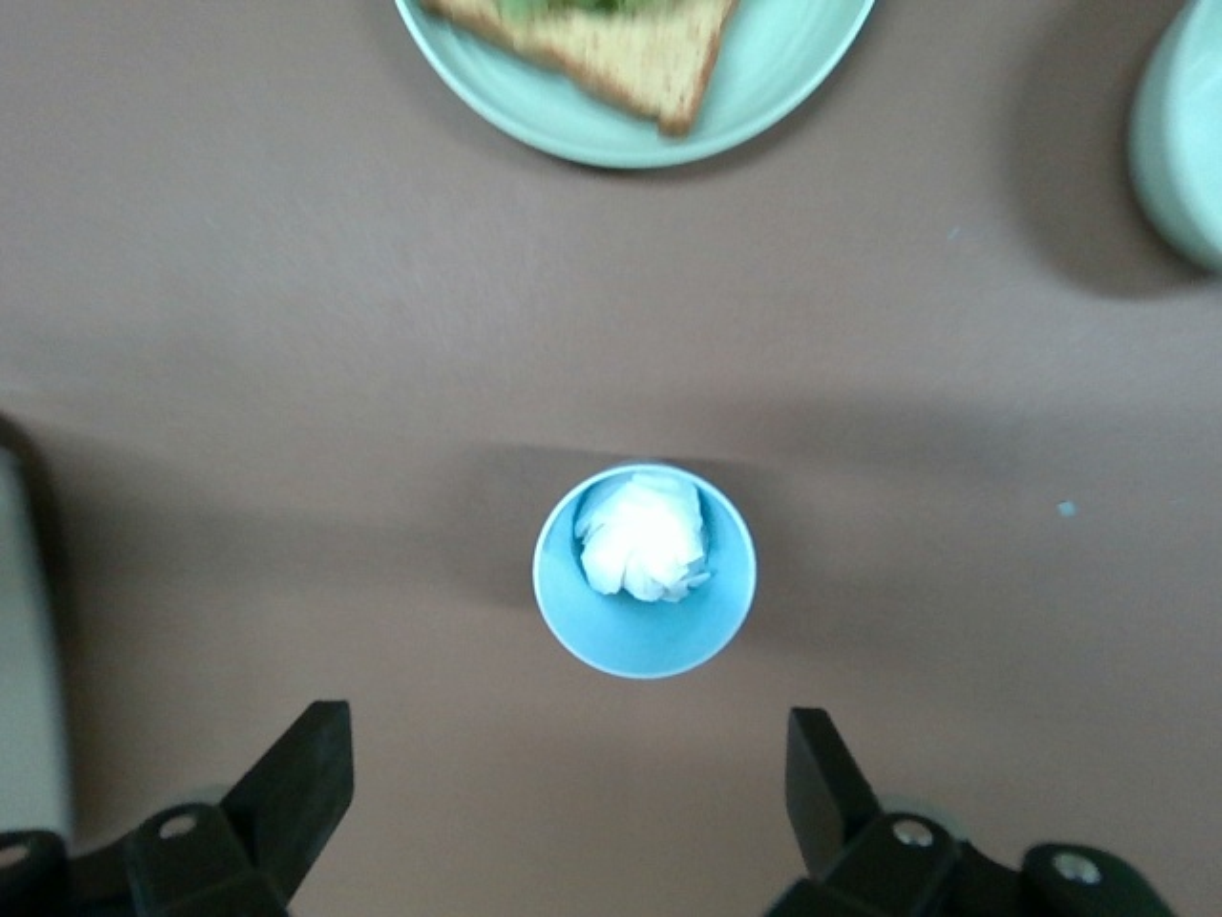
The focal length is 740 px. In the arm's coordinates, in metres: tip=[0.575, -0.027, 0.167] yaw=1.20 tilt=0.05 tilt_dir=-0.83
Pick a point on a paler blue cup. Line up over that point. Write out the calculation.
Paler blue cup: pixel (631, 639)
Spot straight below the gripper: (599, 573)
Error right in the image: about 0.013 m
Error up in the image: about -0.022 m
Image right, in the arm's axes = (cos(yaw), sin(yaw)) = (cos(1.20), sin(1.20)) = (0.362, 0.932)
Image up, in the arm's axes = (-sin(yaw), cos(yaw)) = (-0.932, 0.362)
Move = error right * image right + error up * image up = 0.013 * (0.362, 0.932) + (-0.022) * (-0.932, 0.362) = (0.025, 0.004) m
New position = tip + move = (0.575, -0.027) + (0.025, 0.004) = (0.600, -0.023) m
Distance to move = sqrt(0.025^2 + 0.004^2) = 0.025 m
Lined up already (within 0.02 m)? 0.025 >= 0.02, so no
